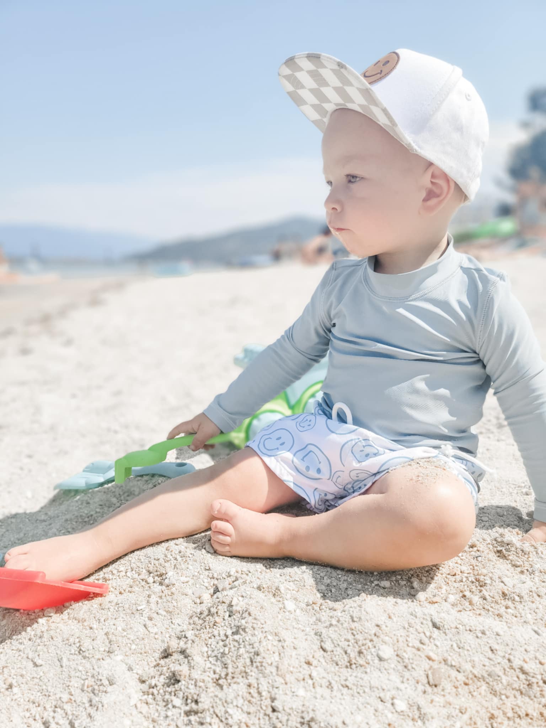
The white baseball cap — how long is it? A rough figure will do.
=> 208 mm
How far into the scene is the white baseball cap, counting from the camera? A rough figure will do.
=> 859 mm
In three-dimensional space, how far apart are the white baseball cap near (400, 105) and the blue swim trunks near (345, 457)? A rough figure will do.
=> 345 mm
